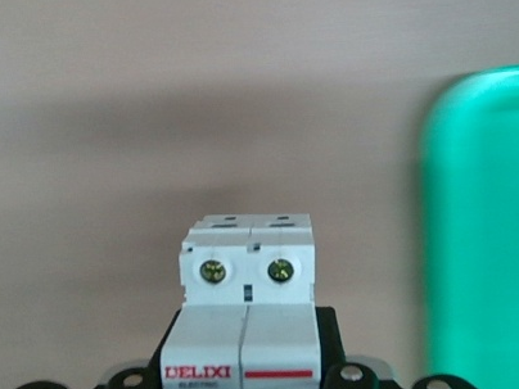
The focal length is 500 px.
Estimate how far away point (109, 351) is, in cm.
28.2
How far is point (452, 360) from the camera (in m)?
0.251
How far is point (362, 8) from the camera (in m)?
0.248
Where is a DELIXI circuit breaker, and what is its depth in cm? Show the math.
Position in the image: (242, 344)
Edge pixels: (167, 337), (317, 337)
Span in pixels = 317 - 167 = 150 px
True span: about 3.6 cm
Depth = focal length * true span / span in pixels = 500 * 3.6 / 150 = 12.0 cm
